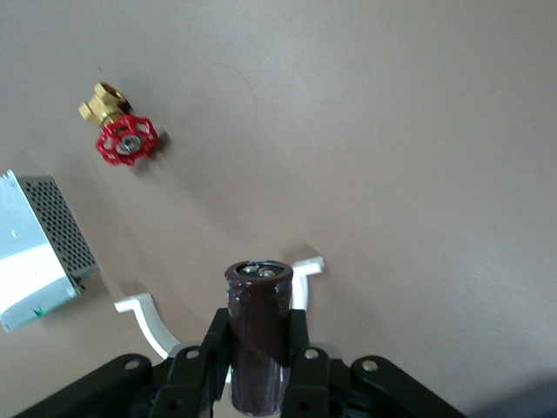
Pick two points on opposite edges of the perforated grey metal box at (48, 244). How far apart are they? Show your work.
True size ≈ 13.1 cm
Edges: (48, 177), (48, 311)
Apparent size = 311 - 177 = 134 px
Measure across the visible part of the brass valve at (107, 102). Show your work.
True size ≈ 3.8 cm
Edges: (93, 123), (117, 90)
Apparent size = √((117 - 93)² + (123 - 90)²) = 41 px
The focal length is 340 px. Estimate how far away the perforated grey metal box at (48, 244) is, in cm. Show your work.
Distance from the camera = focal length × true size / apparent size = 340 × 13.1 / 134 = 33.2 cm
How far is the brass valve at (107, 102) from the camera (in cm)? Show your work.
Distance from the camera = focal length × true size / apparent size = 340 × 3.8 / 41 = 31.5 cm
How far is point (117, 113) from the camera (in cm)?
29.5
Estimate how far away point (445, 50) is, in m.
0.256
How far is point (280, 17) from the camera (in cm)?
27.8
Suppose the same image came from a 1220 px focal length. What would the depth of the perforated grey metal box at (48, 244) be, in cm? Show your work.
Distance from the camera = focal length × true size / apparent size = 1220 × 13.1 / 134 = 119.3 cm
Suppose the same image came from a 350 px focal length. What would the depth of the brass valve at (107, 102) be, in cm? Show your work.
Distance from the camera = focal length × true size / apparent size = 350 × 3.8 / 41 = 32.4 cm
